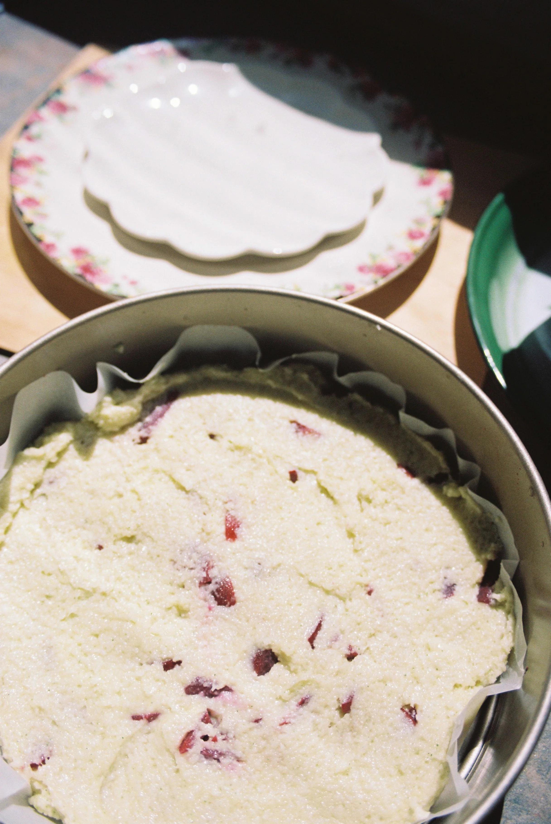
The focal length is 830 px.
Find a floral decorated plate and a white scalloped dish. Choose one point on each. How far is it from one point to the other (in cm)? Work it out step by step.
Floral decorated plate: at (163, 264), depth ~ 41.6 cm
White scalloped dish: at (226, 166), depth ~ 44.3 cm
Offset across the image ~ 6.4 cm
Depth offset = 44.3 - 41.6 = 2.7 cm
Total distance = sqrt(offset across the image**2 + depth offset**2) = sqrt(6.4**2 + 2.7**2) = 6.9 cm
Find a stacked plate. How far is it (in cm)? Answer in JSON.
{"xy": [226, 172], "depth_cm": 44.1}
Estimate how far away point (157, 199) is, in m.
0.429
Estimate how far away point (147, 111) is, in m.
0.463
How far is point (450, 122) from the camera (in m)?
0.486
